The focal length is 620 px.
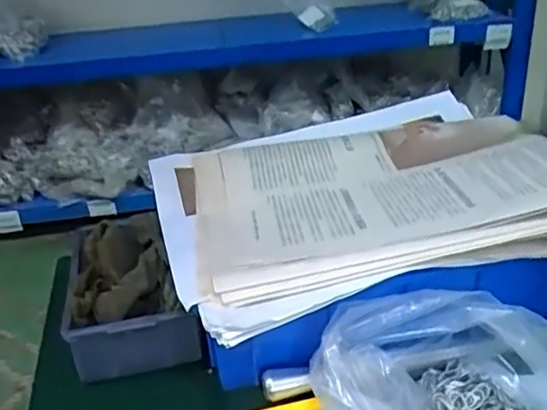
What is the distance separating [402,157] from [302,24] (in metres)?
1.219

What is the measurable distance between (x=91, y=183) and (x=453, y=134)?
2.047m

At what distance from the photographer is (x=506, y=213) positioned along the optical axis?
38.6 cm

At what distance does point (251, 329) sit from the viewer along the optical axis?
0.356 meters

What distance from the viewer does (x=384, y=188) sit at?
0.448 metres

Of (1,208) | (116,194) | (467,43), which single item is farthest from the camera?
(1,208)

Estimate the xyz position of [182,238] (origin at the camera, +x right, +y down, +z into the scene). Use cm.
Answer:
(-6.8, 2.5, 46.3)

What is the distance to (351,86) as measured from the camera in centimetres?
186.0

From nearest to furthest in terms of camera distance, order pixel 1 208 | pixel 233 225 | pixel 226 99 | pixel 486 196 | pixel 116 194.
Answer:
pixel 486 196
pixel 233 225
pixel 226 99
pixel 116 194
pixel 1 208

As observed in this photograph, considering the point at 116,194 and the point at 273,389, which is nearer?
the point at 273,389

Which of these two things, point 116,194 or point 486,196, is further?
point 116,194

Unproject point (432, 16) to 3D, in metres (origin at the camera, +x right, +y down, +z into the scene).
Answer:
(0.428, -0.506, 1.639)

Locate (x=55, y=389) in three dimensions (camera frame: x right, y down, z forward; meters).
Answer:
(-0.160, 0.135, 0.458)

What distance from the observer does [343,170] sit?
482 millimetres

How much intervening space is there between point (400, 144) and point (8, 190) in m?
2.477

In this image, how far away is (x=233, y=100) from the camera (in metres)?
1.932

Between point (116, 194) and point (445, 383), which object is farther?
point (116, 194)

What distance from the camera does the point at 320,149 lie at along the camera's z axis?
505 mm

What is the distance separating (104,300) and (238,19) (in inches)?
65.17

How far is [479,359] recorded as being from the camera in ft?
1.412

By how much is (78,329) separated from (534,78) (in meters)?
0.393

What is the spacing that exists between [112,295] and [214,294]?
0.458 ft

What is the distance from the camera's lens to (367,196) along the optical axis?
445mm
